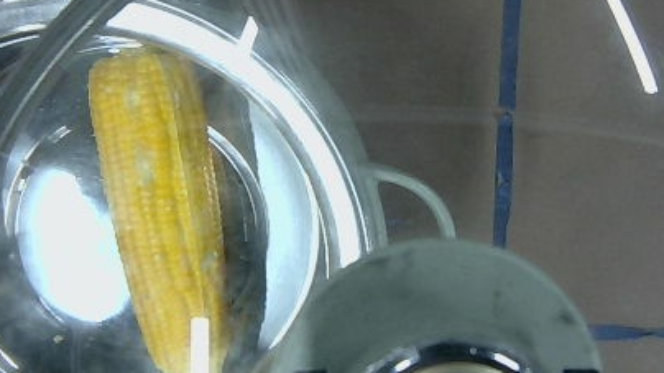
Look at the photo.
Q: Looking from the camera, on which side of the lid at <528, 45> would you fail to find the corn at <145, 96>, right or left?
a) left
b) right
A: b)
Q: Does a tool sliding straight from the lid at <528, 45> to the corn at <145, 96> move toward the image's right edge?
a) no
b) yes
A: a)
